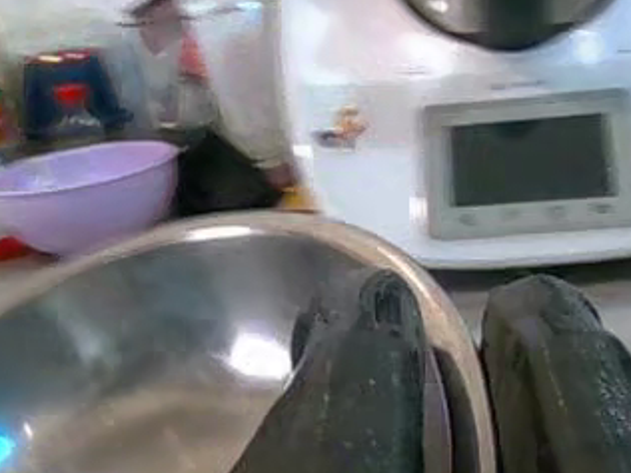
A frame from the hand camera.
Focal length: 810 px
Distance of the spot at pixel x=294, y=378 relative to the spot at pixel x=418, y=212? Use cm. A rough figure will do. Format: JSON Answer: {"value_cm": 38}
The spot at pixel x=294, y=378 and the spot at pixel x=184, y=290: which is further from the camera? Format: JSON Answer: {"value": "spot at pixel x=184, y=290"}
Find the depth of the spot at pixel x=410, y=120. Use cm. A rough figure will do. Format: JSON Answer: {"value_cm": 47}
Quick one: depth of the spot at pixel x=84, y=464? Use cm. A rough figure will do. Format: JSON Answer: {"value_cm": 19}
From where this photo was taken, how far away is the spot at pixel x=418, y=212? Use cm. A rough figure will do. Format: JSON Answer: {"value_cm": 45}
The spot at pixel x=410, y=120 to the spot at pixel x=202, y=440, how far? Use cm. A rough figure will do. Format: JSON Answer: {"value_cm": 32}
